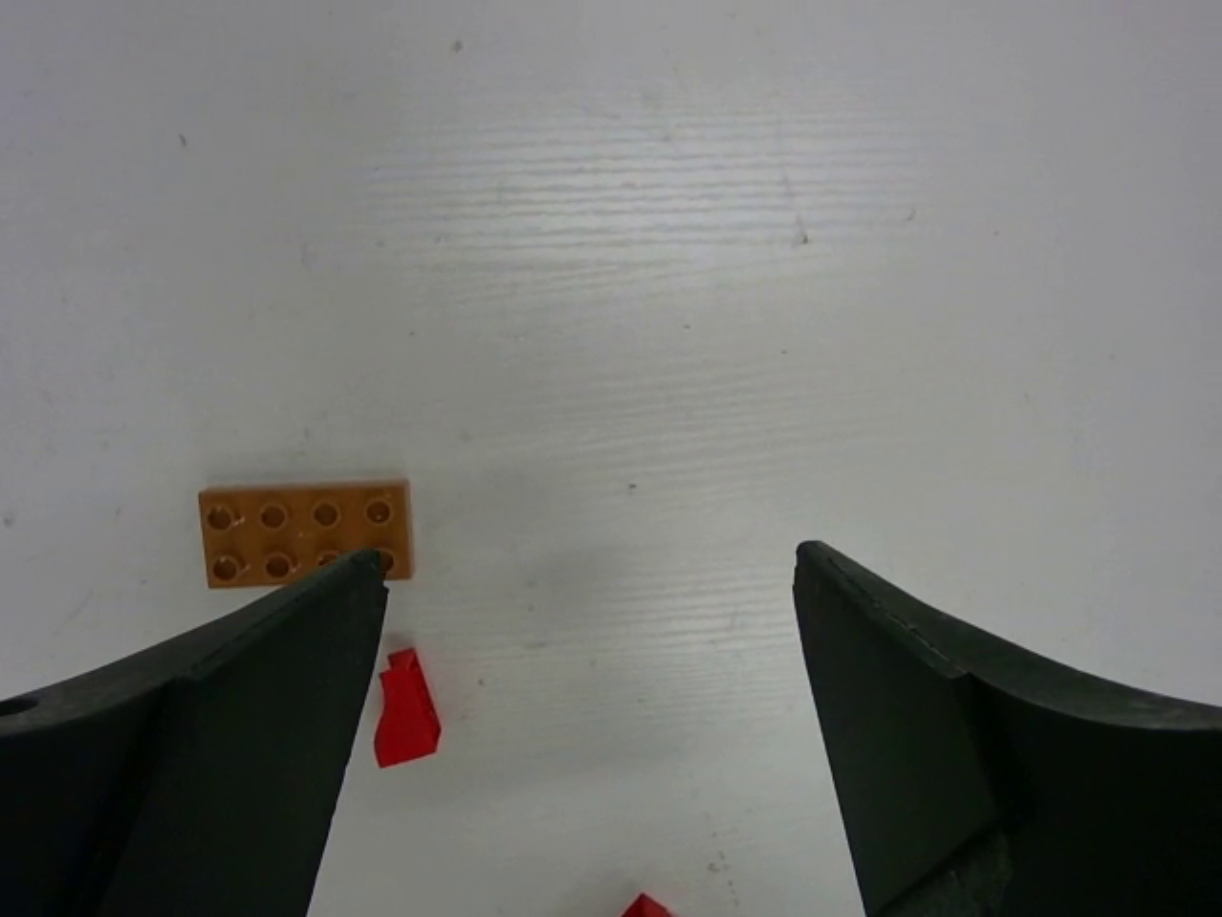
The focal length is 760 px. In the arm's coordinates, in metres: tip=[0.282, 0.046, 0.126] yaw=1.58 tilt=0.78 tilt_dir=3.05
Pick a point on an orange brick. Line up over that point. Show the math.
Orange brick: at (270, 535)
Spot straight below the gripper: (570, 490)
Offset right in the image: about -0.095 m
Offset up in the image: about -0.010 m
Image right, in the arm's axes = (cos(yaw), sin(yaw)) = (cos(1.58), sin(1.58)) = (-0.009, 1.000)
Image up, in the arm's axes = (-sin(yaw), cos(yaw)) = (-1.000, -0.009)
Move = offset right * image right + offset up * image up = -0.095 * (-0.009, 1.000) + (-0.010) * (-1.000, -0.009) = (0.011, -0.095) m
Goal = tip + move = (0.282, 0.046) + (0.011, -0.095) = (0.293, -0.049) m
Length of the move = sqrt(0.011^2 + (-0.095)^2) = 0.096 m
Lined up to begin with (within 0.02 m)? 0.096 >= 0.02, so no
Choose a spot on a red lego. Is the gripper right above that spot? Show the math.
Red lego: at (409, 726)
Spot straight below the gripper: (570, 490)
Offset right in the image: about -0.055 m
Offset up in the image: about -0.074 m
Image right, in the arm's axes = (cos(yaw), sin(yaw)) = (cos(1.58), sin(1.58)) = (-0.009, 1.000)
Image up, in the arm's axes = (-sin(yaw), cos(yaw)) = (-1.000, -0.009)
Move = offset right * image right + offset up * image up = -0.055 * (-0.009, 1.000) + (-0.074) * (-1.000, -0.009) = (0.074, -0.054) m
Goal = tip + move = (0.282, 0.046) + (0.074, -0.054) = (0.356, -0.008) m
Length of the move = sqrt(0.074^2 + (-0.054)^2) = 0.092 m
Lined up (within 0.02 m)? 0.092 >= 0.02, so no
